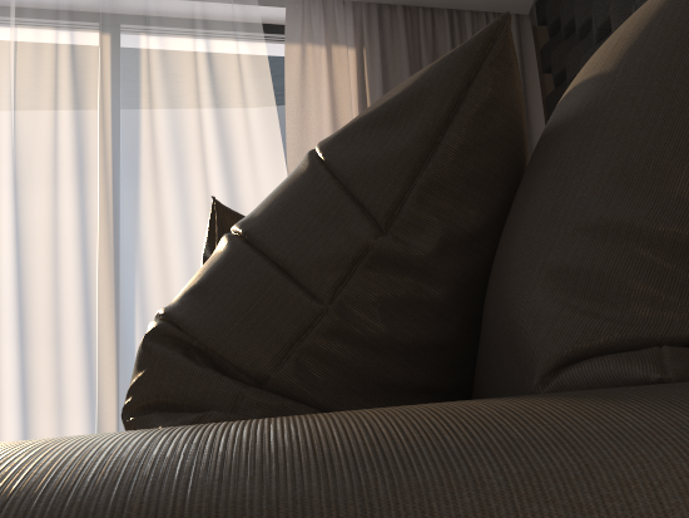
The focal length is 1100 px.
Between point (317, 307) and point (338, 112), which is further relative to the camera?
point (338, 112)

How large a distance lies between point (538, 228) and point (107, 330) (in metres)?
2.95

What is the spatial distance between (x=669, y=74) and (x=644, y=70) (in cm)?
3

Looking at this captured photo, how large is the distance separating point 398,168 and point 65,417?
286cm

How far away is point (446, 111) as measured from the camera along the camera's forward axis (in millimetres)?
1063

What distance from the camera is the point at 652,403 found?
55 cm

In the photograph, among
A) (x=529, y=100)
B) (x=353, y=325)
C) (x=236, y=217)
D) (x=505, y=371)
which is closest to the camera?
(x=505, y=371)

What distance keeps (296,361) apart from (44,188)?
290 cm

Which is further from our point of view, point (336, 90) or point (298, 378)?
point (336, 90)

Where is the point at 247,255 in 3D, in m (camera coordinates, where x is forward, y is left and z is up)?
(1.14, 0.09, 0.00)

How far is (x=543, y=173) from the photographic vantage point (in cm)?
98

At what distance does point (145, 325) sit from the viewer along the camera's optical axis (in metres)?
3.80

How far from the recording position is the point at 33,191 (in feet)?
12.5

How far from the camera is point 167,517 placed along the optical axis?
0.45 metres

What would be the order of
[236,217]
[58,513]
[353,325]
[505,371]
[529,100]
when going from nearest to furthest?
[58,513] < [505,371] < [353,325] < [236,217] < [529,100]

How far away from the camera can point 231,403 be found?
1.06 meters

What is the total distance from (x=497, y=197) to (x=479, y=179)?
0.10ft

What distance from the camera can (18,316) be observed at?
3.78 metres

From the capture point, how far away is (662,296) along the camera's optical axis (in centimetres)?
84

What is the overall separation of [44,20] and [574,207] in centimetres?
338

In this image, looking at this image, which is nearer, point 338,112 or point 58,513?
point 58,513

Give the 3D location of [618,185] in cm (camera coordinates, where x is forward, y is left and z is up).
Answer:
(90, -23, 6)

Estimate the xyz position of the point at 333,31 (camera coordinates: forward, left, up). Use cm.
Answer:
(414, 4, 84)
